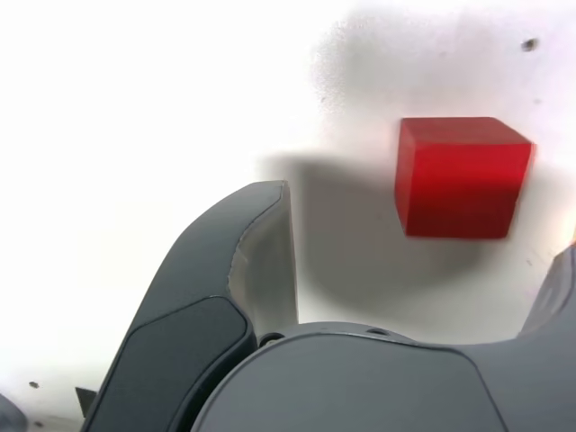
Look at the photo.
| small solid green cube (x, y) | not in this picture |
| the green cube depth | no green cube visible |
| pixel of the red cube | x=461, y=176 |
